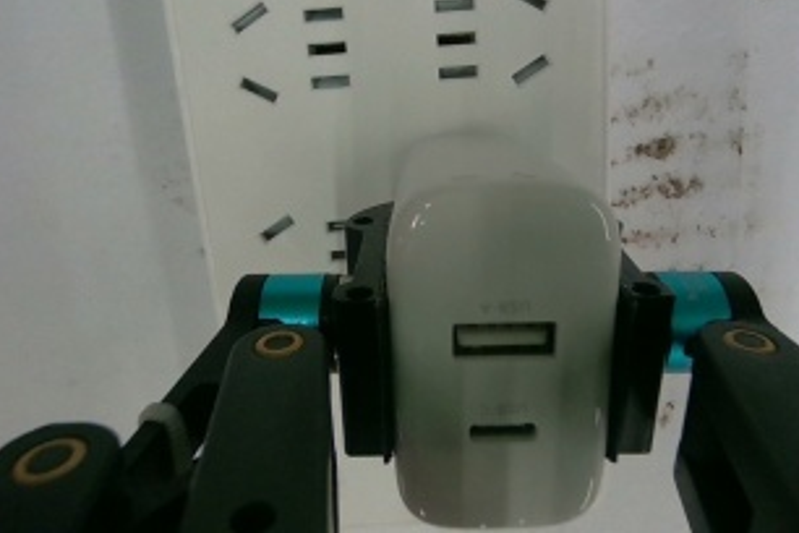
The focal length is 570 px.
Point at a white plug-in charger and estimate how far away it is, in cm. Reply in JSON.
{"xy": [502, 257], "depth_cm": 7.4}
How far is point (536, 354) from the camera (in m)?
0.078
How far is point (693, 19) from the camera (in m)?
0.137
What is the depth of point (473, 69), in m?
0.111
